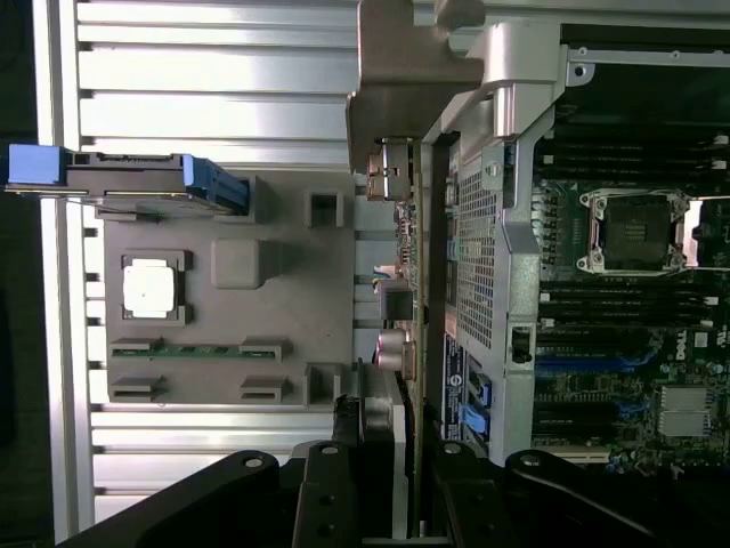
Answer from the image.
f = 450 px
(1) When you look at this photo, can you tell me which of the two, the point at 597,73 or the point at 139,316, is positioned farther away from the camera that took it?
Solution: the point at 139,316
(2) Next: depth of the point at 32,230 minus depth of the point at 249,64.
Solution: 850 millimeters
(3) How far from the point at 32,230 is the point at 622,283?
Solution: 1434 millimeters
(4) Estimate depth: the point at 622,283.
Solution: 390 millimeters
(5) Find the distance between the point at 489,18 and the camera.
Solution: 387 millimeters
(6) Depth estimate for the point at 121,30, please.
Solution: 384 millimeters
